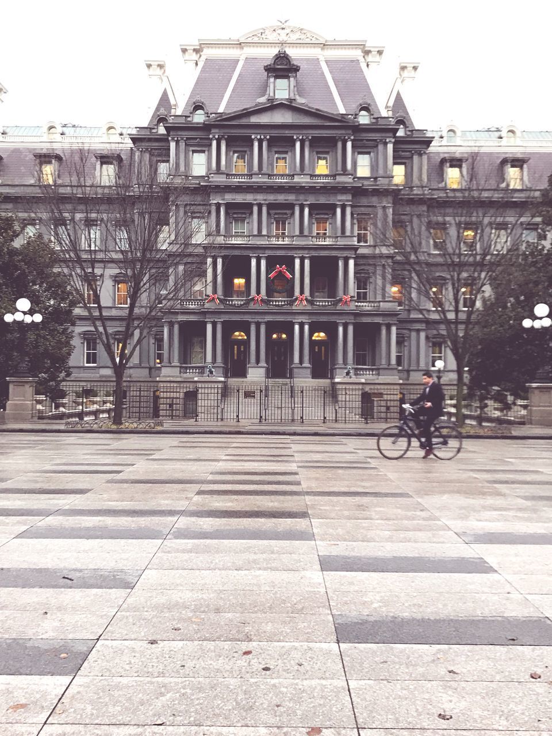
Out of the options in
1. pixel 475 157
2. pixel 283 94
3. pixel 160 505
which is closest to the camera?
pixel 160 505

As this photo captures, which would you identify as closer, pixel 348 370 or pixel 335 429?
pixel 335 429

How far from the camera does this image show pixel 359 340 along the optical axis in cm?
4684

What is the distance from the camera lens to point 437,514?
7.43 metres

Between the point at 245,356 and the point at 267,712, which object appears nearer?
the point at 267,712

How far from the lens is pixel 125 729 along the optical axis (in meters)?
2.76

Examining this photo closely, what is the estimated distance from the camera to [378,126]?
4569 cm

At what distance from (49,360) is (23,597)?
24749 millimetres

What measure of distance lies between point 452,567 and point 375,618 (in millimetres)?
1540

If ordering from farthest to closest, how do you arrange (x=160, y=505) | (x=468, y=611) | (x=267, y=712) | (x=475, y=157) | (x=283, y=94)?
(x=283, y=94) > (x=475, y=157) > (x=160, y=505) > (x=468, y=611) > (x=267, y=712)

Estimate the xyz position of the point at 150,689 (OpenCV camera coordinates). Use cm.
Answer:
(-72, 185, 312)

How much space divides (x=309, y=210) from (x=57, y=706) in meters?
44.9

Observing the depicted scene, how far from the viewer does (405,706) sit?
117 inches

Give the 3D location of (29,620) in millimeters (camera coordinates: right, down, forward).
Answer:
(-1829, 1872, 4031)

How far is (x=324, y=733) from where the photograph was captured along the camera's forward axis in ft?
8.93

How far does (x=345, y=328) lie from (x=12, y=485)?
119 feet

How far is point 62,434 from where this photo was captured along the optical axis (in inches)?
781

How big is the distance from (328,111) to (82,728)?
49.6 meters

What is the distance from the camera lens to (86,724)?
2.80 metres

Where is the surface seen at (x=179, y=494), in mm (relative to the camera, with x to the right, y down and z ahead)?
(-1525, 1996, 8547)

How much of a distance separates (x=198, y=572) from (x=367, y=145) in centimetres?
4744

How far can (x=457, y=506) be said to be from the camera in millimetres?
7926
